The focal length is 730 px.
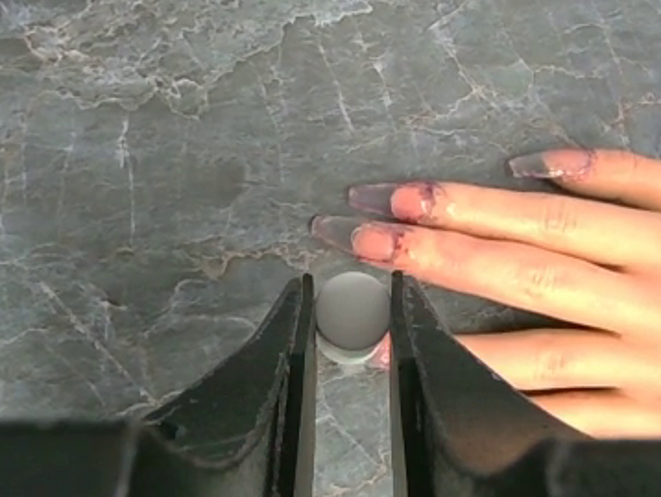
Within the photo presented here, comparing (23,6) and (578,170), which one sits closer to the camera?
(23,6)

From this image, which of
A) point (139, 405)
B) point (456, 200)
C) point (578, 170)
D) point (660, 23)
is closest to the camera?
point (139, 405)

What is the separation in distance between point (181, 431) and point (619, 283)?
15.4cm

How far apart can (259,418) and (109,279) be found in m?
0.103

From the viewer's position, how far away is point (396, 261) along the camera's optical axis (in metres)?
0.192

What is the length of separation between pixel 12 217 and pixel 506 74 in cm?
15.3

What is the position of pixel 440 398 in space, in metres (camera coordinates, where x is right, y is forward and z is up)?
(0.013, 0.088, -0.018)

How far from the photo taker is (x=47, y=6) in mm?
179

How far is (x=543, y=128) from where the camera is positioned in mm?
234

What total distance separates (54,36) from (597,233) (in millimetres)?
152

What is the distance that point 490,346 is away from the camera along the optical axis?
0.196m

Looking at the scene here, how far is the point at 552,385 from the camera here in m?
0.199

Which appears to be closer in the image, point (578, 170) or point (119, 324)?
point (119, 324)

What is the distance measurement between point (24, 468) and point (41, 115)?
0.156 m

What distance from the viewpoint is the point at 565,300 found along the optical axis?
0.637ft

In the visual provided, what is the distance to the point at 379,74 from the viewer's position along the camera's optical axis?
213mm

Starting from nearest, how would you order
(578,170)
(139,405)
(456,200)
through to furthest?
(139,405) → (456,200) → (578,170)

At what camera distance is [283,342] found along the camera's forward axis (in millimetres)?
109

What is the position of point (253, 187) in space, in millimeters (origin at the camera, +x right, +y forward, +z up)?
(-20, 192, 16)

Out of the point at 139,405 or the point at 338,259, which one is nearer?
the point at 139,405

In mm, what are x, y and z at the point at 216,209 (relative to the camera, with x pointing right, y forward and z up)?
(-29, 188, 10)

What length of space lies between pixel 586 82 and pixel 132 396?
179mm

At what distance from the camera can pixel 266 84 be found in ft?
0.651
